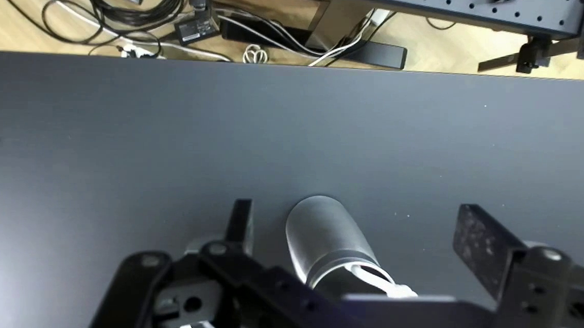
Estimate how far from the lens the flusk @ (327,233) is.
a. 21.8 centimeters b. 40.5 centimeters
b
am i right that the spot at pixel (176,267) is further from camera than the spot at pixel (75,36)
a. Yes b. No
b
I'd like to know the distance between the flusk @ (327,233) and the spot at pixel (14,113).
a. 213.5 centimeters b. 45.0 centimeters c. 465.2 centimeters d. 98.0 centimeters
b
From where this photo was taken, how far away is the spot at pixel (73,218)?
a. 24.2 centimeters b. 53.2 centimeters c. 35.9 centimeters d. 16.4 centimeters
b
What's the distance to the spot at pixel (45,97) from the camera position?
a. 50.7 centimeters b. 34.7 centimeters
a
